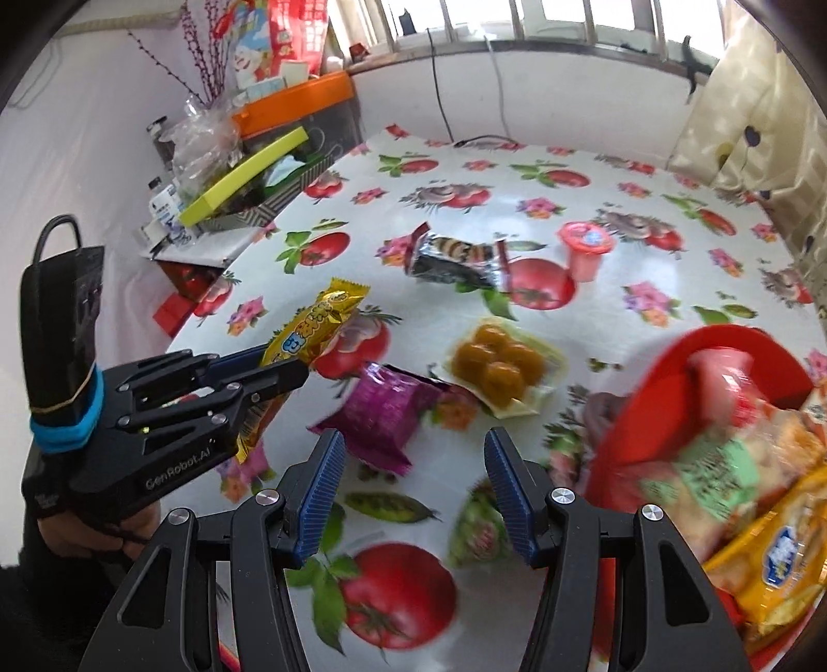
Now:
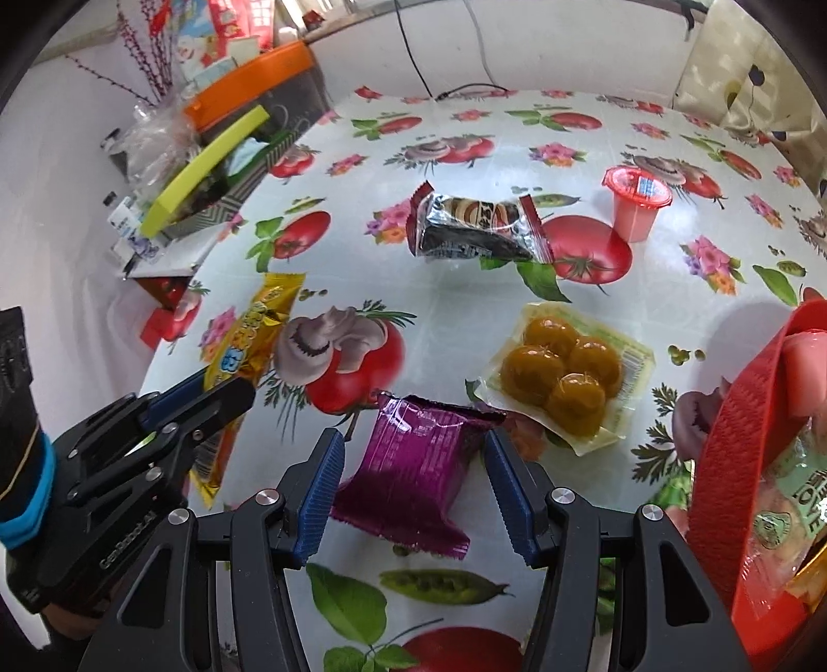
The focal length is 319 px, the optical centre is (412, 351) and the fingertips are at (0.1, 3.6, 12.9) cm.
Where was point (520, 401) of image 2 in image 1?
[462, 379]
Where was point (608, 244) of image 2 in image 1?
[558, 282]
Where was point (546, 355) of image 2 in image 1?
[485, 350]
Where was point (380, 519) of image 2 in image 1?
[353, 439]
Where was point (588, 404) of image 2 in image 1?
[507, 382]
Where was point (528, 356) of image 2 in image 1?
[472, 349]
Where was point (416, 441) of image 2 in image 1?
[385, 388]
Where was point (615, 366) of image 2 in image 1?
[536, 363]
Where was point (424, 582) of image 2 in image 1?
[375, 502]
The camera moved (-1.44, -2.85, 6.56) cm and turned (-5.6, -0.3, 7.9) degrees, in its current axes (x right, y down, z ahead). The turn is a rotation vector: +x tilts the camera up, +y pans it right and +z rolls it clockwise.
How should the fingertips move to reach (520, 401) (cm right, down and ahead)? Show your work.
In image 1: (462, 379)
Lens distortion: small
With the camera's turn undone = (462, 379) rotated by (5.6, 0.3, -7.9) degrees = (465, 341)
Shift in y = 341 − 401 = -60 px
Pixels from centre = 341 − 351 = -10 px
Depth = (focal length × move down − pixels from centre × move ahead) ÷ shift = (319 × (-2.85) − (-10) × 6.56) ÷ (-60) = (-909.15 − (-65.6)) ÷ (-60) = -843.55 ÷ (-60) = 14.1 cm
Right of the camera ≈ 5.0 cm
Down from the camera ≈ 2.3 cm
From the fingertips = (right, down, depth) − fingertips = (5.0, 2.3, 14.1) − (0.1, 3.6, 12.9) = (4.9, -1.3, 1.2) cm
If I closed now, would that point be between the fingertips? maybe
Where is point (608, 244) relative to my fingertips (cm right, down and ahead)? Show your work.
In image 1: (558, 282)
Lens distortion: too large to triangulate
Estimated depth ≈ 17.2 cm
Right of the camera ≈ 12.8 cm
Down from the camera ≈ -7.1 cm
From the fingertips = (right, down, depth) − fingertips = (12.8, -7.1, 17.2) − (0.1, 3.6, 12.9) = (12.7, -10.7, 4.3) cm
If I closed now, would that point be between the fingertips? no
